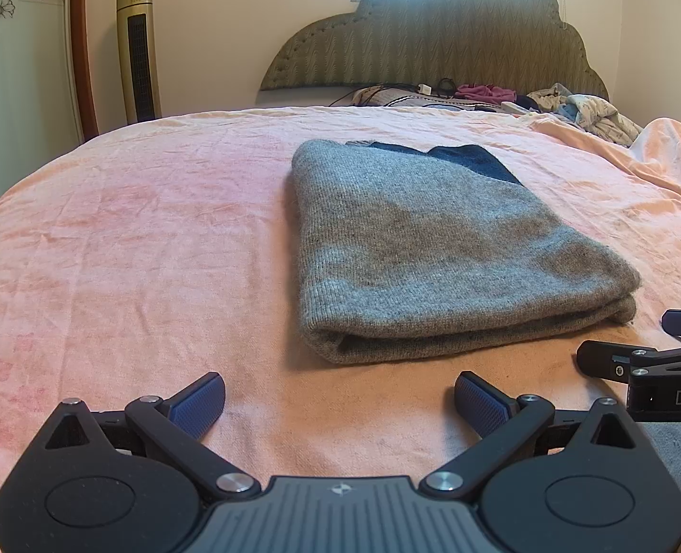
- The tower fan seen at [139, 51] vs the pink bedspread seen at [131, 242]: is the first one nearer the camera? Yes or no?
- no
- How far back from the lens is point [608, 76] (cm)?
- roughly 151.3 cm
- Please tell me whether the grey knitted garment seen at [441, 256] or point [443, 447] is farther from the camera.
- the grey knitted garment seen at [441, 256]
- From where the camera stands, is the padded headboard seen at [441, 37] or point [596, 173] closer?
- point [596, 173]
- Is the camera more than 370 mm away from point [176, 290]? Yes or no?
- no
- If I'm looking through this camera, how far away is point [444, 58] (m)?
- roughly 1.303 m
